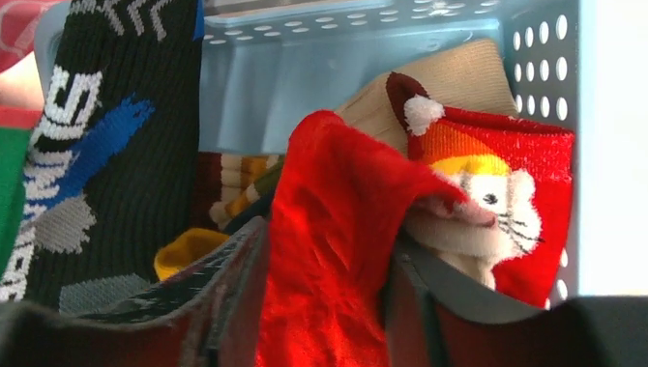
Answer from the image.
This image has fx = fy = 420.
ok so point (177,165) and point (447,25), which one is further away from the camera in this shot point (447,25)
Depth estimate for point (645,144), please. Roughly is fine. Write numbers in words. twenty-two centimetres
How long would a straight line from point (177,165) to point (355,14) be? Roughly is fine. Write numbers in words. ten centimetres
